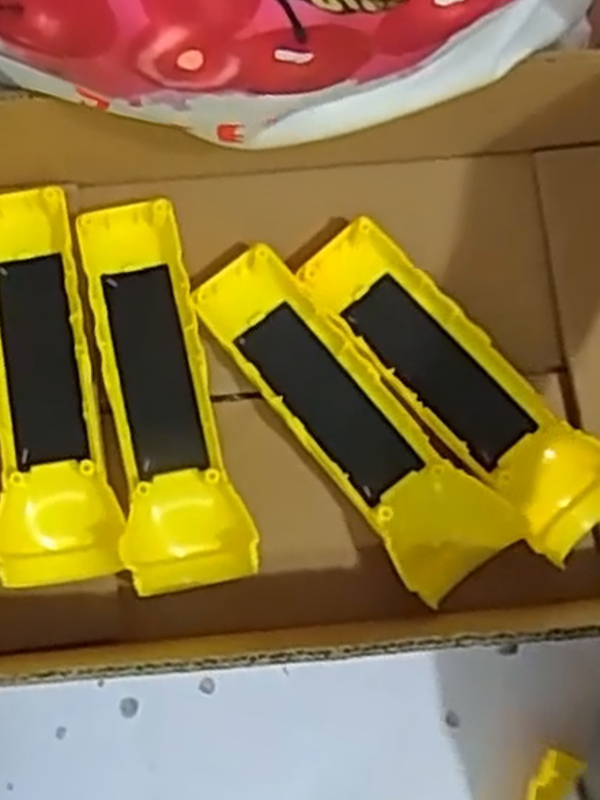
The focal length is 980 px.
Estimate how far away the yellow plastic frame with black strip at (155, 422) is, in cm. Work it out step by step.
Edges: (127, 204), (197, 587)
True size ≈ 16.4 cm
Size in pixels = √((197 − 127)² + (587 − 204)²) = 389 px
Depth = focal length × true size ÷ size in pixels = 980 × 16.4 ÷ 389 = 41.3 cm
